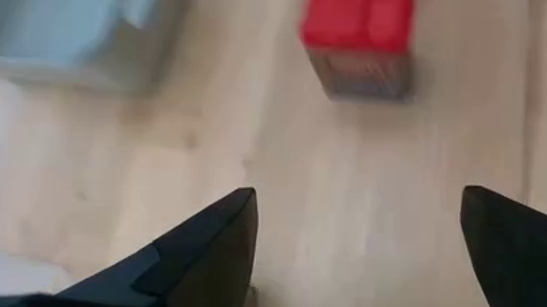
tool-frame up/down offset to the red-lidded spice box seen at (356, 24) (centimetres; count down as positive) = -3
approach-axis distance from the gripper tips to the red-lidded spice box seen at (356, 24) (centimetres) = 16
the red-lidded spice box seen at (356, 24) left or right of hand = right
